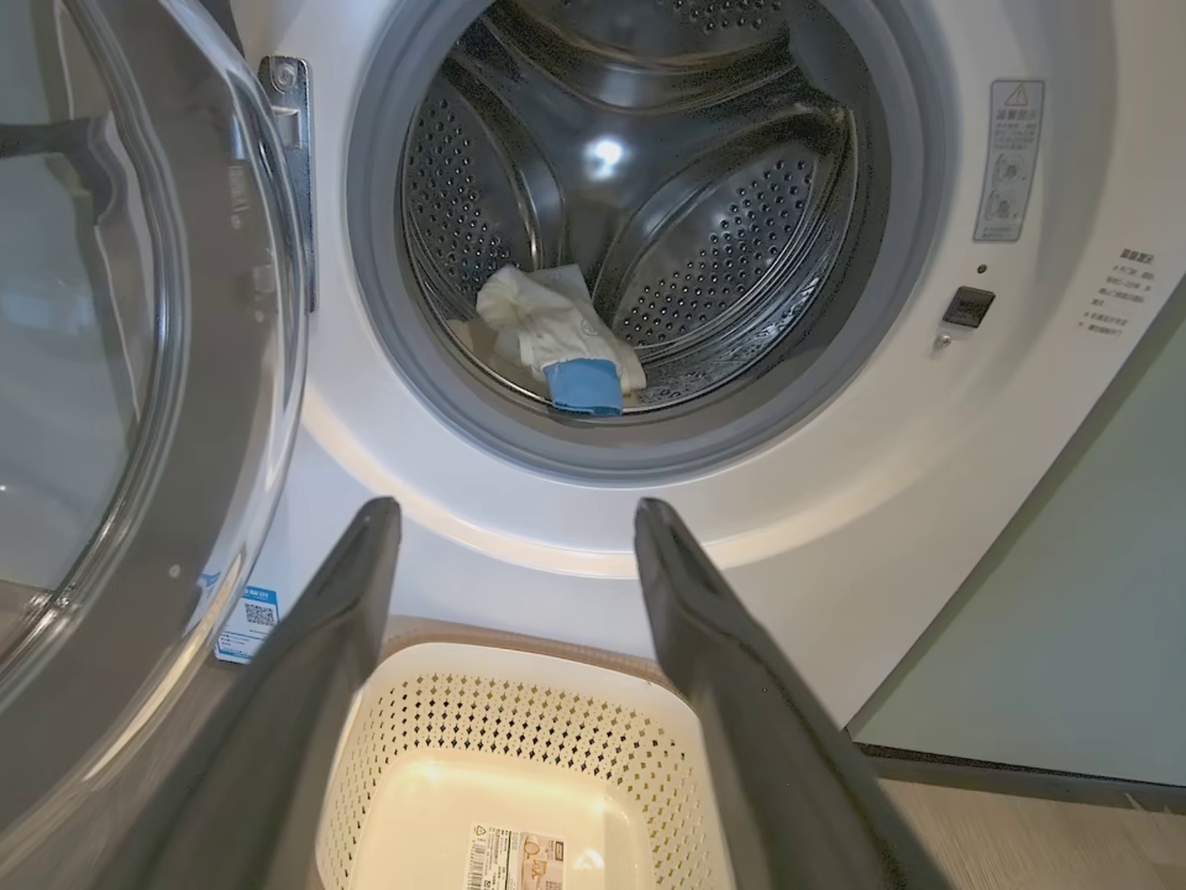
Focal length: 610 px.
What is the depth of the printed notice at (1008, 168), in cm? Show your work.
True size ≈ 7.8 cm
Opposite edges: (1000, 241), (1020, 80)
Apparent size = sqrt((1020 - 1000)^2 + (241 - 80)^2) = 162 px
Distance from the camera = focal length * true size / apparent size = 610 * 7.8 / 162 = 29.4 cm
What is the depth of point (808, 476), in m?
0.409
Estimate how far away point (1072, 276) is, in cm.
30.5
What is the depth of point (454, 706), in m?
0.535
